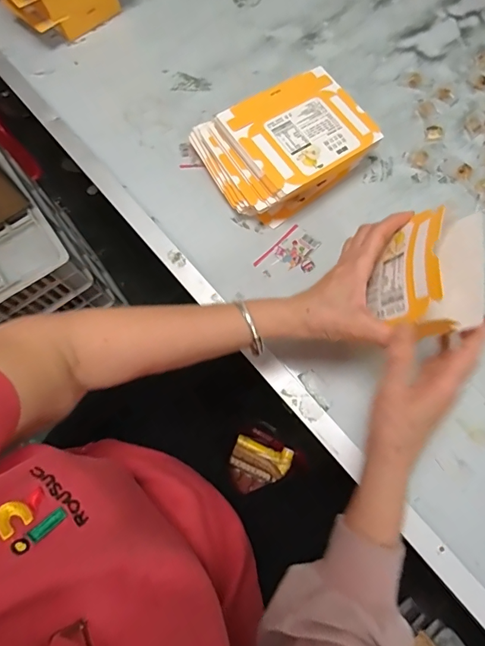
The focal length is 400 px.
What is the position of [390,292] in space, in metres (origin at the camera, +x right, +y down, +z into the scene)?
(0.132, -0.028, 0.346)

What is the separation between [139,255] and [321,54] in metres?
0.756

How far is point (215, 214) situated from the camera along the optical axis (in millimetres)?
521

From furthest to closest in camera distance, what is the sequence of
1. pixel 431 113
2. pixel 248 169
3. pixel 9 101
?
pixel 9 101 → pixel 431 113 → pixel 248 169

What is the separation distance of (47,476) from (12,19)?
2.392 feet

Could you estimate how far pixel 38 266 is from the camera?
76.5 centimetres

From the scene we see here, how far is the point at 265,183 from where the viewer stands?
46.3 cm

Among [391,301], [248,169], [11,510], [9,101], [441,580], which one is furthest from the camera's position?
[9,101]

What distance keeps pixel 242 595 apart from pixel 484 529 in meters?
0.239

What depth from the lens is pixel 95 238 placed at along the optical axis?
121.3cm

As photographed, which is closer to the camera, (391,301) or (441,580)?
(391,301)

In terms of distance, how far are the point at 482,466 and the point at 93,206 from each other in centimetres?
119.3

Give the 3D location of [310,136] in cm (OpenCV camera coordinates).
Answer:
(8.4, -23.1, 47.0)

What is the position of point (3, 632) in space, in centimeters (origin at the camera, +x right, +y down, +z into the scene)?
(-10.0, 13.0, 20.5)

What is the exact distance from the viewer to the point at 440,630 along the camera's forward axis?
1.902 feet

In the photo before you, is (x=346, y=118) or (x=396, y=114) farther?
(x=396, y=114)

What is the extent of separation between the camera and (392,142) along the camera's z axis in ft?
1.748

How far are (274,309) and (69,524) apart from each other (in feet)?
0.675

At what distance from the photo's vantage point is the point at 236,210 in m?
0.496

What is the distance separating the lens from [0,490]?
246mm

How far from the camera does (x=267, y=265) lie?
496mm

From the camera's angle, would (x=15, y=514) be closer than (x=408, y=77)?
Yes

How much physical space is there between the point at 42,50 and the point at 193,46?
0.231m
